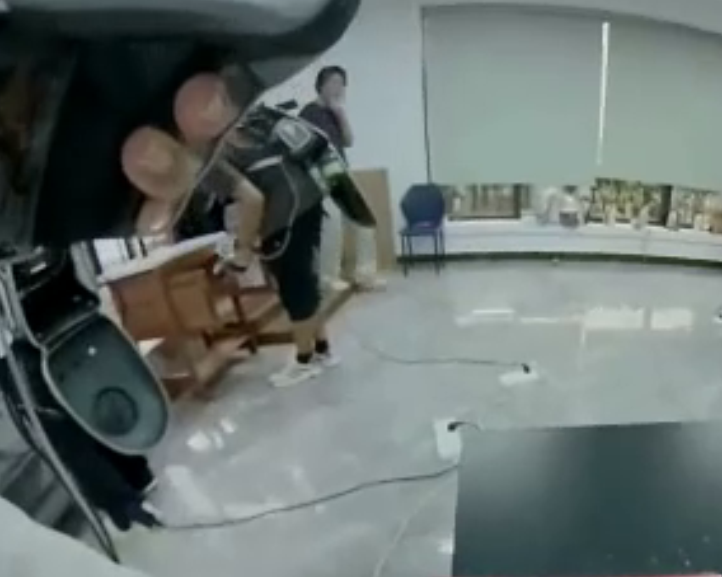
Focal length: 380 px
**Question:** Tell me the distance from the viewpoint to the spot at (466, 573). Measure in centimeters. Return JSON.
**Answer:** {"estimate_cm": 16.0}

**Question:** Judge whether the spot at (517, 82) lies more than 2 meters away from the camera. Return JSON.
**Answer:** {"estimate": true}

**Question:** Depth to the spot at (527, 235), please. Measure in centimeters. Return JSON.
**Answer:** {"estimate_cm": 371.7}

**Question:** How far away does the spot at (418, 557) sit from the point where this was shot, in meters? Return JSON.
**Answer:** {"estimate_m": 0.904}

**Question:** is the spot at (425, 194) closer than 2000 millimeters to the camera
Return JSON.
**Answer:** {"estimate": false}

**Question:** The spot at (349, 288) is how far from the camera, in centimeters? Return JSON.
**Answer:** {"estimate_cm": 342.6}

